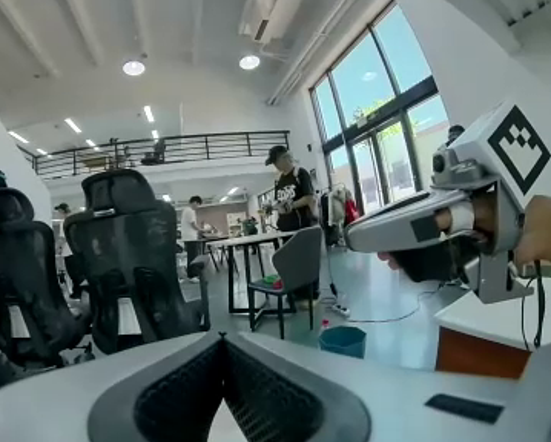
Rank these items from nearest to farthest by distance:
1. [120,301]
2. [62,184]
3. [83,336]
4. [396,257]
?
[396,257] < [120,301] < [83,336] < [62,184]

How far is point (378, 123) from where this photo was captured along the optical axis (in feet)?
13.889

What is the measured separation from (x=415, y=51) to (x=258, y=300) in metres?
4.456

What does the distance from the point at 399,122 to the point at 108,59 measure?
22.128 ft

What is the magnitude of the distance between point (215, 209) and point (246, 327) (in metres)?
4.360

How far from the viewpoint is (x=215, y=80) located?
210.74 inches

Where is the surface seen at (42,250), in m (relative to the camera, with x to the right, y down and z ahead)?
(-0.915, 0.127, 0.632)

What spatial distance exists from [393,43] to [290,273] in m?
4.494

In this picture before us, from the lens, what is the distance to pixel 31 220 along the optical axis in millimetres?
602

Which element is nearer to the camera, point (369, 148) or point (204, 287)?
point (204, 287)

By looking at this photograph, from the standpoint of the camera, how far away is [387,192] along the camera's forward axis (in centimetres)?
445.9

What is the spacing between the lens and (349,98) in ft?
15.754

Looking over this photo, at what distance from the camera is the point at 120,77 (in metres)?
4.367

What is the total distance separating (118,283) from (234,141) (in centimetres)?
549.7

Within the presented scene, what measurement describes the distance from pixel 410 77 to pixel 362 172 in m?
2.094

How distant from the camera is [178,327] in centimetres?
85.7

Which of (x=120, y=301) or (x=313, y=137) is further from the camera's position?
(x=313, y=137)

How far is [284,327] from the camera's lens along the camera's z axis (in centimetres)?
177.4

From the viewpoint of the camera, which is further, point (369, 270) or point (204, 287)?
point (369, 270)

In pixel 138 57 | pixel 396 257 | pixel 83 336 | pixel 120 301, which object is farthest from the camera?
pixel 138 57

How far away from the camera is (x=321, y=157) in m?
5.780

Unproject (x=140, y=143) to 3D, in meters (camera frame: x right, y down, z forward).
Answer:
(-3.293, -1.968, 4.938)

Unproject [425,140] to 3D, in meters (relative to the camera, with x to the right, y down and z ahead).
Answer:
(2.552, -1.309, 3.582)
